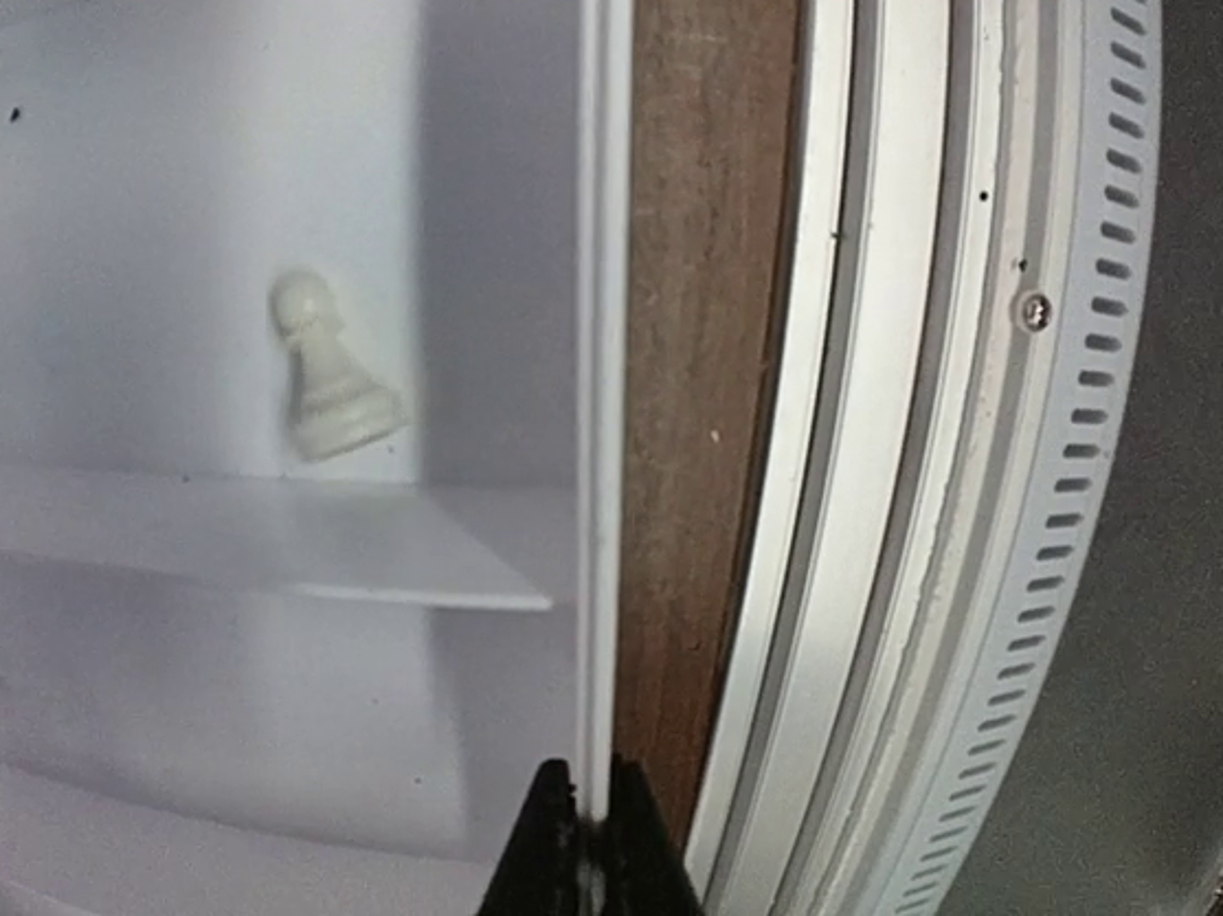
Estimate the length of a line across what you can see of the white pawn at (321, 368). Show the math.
Physical span ≈ 3.8 cm
Endpoints: (277, 280), (360, 445)
Span in pixels = √((360 - 277)² + (445 - 280)²) = 185 px
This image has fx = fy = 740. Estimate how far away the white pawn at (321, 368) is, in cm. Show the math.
Depth = focal length × physical span / span in pixels = 740 × 3.8 / 185 = 15.2 cm
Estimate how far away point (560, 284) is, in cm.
14.7
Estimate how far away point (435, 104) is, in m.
0.136
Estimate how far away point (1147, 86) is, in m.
0.165
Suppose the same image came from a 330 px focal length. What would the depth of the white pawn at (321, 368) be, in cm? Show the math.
Depth = focal length × physical span / span in pixels = 330 × 3.8 / 185 = 6.8 cm
